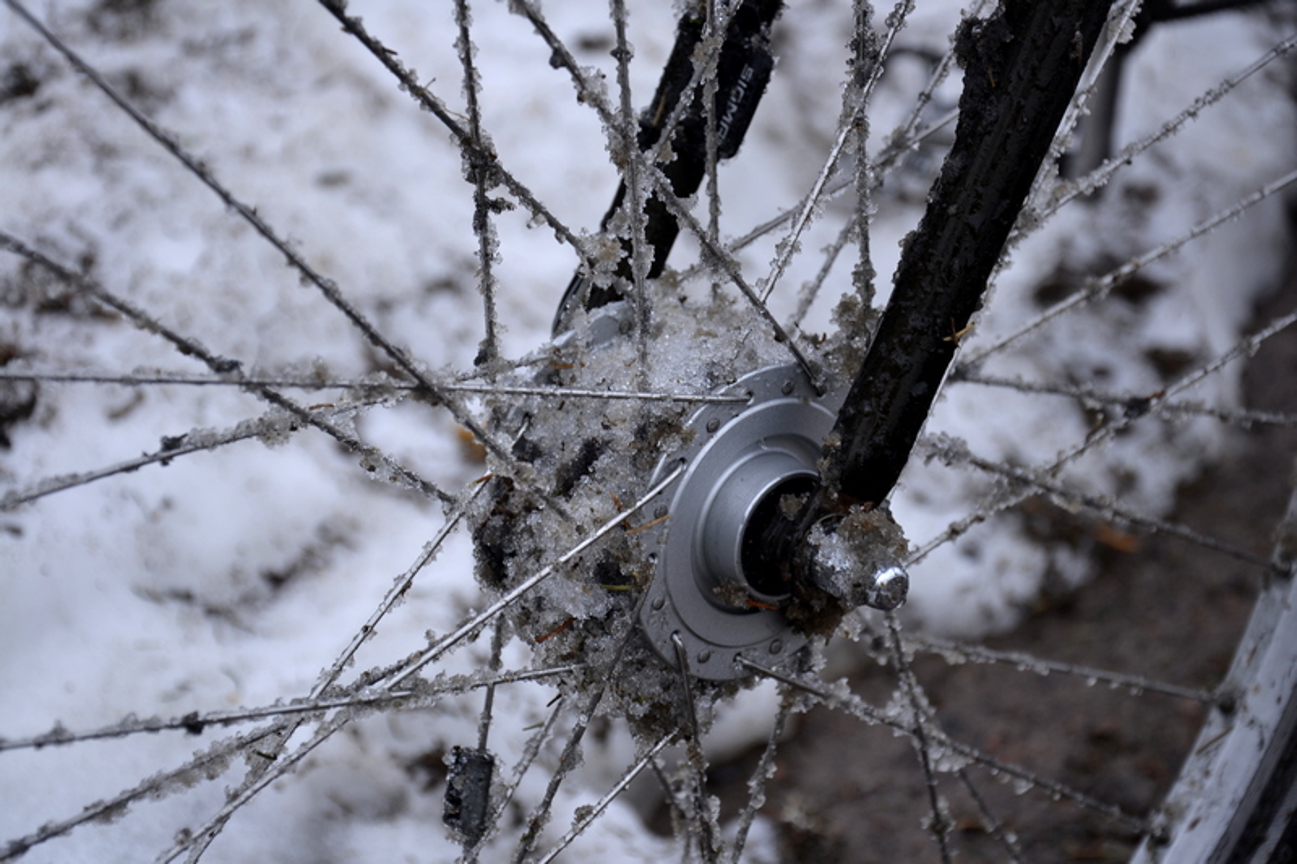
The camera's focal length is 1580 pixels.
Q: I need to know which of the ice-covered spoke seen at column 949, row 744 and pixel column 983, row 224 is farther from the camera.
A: the ice-covered spoke seen at column 949, row 744
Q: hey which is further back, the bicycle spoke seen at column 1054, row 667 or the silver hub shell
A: the bicycle spoke
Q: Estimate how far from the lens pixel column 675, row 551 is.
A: 35.0 cm
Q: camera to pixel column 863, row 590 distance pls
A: 34.0 cm
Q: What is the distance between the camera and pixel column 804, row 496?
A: 36.2 cm
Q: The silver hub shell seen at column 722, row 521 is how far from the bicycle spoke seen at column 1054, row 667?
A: 14.1 cm
